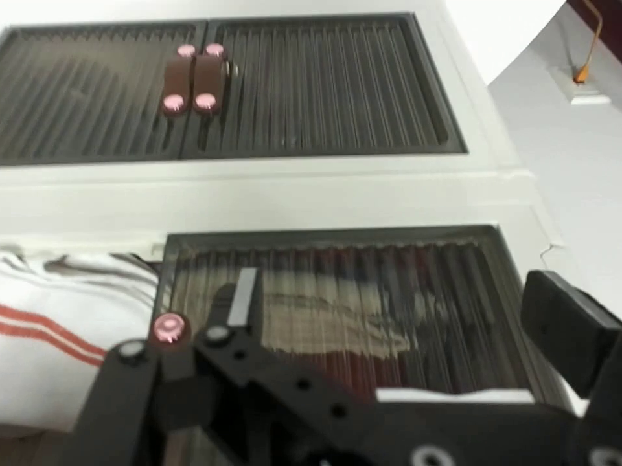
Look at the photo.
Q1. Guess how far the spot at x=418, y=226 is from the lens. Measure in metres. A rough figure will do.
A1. Roughly 0.28 meters.

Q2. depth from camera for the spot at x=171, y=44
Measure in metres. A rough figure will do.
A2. Maybe 0.44 meters.

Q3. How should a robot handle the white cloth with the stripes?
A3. Pinch a loose fold of it and pull gently so it doesn't snag on the edge of the nearby panel.

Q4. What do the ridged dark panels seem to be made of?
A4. They look like translucent, smoky-tinted plastic or glass.

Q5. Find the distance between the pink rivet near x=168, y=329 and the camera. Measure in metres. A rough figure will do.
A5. Somewhere near 0.24 meters.

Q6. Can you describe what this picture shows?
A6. A black gripper is in front of a pale cabinet with ridged, see-through dark panels and brown handles with pink round fasteners, and a white cloth with red-orange stripes shows at the lower left.

